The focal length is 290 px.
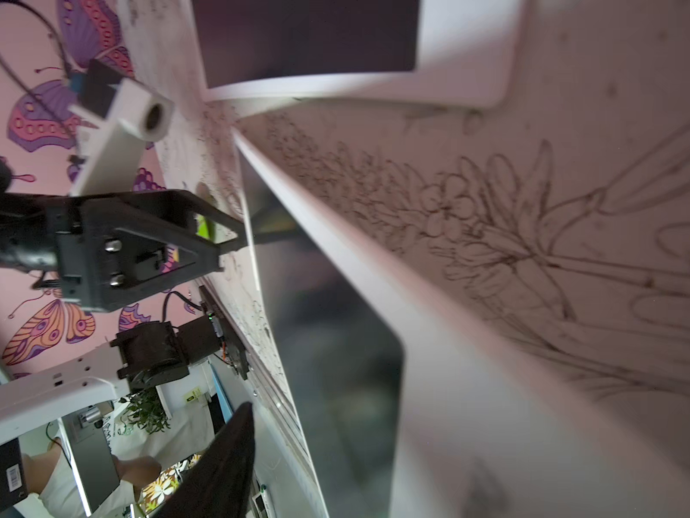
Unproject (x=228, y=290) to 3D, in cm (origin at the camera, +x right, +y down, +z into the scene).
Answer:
(-16.6, 4.1, 40.3)

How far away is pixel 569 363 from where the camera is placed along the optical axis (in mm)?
89

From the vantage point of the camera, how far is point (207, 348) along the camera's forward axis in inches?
18.55

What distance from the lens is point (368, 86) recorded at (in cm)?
10.9

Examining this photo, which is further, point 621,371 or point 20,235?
point 20,235

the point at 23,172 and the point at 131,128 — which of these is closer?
the point at 131,128

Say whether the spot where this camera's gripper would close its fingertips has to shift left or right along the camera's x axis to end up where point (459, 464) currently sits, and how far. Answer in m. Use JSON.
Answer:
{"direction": "right", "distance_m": 0.047}

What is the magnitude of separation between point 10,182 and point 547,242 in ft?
1.036

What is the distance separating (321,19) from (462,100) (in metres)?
0.069

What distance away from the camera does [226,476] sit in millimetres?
71

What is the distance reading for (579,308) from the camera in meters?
0.082

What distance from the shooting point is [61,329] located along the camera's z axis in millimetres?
610

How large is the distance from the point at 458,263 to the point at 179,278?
0.173 meters

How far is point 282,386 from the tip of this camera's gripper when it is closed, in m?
0.262

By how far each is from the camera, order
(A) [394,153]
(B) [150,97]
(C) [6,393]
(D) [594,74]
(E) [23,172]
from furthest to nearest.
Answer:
1. (E) [23,172]
2. (C) [6,393]
3. (B) [150,97]
4. (A) [394,153]
5. (D) [594,74]

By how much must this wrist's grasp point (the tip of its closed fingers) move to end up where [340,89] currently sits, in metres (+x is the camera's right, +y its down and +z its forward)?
(0.002, -0.115, 0.024)

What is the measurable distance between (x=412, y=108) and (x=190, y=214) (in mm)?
220

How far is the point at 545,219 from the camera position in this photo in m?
0.081

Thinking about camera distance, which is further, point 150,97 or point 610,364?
point 150,97

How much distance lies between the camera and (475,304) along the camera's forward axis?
0.348ft

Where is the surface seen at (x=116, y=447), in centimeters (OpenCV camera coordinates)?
(-89.9, 69.0, 110.0)

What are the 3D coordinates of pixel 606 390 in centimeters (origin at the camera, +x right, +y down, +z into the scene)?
(7.1, 3.3, 8.3)

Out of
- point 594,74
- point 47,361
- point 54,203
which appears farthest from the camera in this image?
point 47,361

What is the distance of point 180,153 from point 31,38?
35.5cm

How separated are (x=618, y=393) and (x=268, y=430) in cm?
48.3

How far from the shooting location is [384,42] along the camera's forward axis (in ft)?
0.319

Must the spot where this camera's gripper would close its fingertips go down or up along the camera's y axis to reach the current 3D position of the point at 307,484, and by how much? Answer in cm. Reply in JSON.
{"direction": "down", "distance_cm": 21.8}
